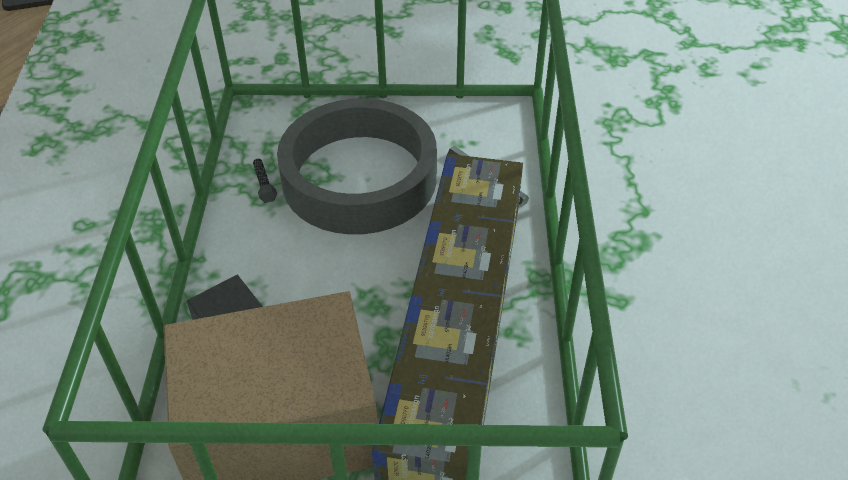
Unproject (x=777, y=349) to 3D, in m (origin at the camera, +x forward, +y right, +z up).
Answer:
(0.451, 0.180, -0.056)

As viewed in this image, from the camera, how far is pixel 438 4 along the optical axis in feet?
2.188

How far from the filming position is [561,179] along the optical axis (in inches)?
21.14

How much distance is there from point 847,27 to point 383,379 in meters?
0.445

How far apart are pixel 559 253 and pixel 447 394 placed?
119mm

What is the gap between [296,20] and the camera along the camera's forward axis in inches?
21.57

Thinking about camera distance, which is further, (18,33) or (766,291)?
(18,33)

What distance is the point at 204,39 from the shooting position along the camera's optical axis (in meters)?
0.638

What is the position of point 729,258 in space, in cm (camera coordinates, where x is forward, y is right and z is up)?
(49.3, 17.0, -1.0)

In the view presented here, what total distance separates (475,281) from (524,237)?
0.080 metres

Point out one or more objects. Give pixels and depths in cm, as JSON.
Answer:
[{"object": "bolt", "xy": [265, 186], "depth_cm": 52.1}, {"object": "box", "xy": [452, 316], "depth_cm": 42.1}]

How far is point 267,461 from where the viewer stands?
382 mm

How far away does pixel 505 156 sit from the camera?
1.809 ft

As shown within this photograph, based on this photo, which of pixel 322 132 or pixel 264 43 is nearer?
pixel 322 132

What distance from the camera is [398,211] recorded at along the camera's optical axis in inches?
19.83

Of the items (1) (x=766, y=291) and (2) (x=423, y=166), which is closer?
(1) (x=766, y=291)

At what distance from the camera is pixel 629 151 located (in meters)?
0.554

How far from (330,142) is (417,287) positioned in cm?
16.3
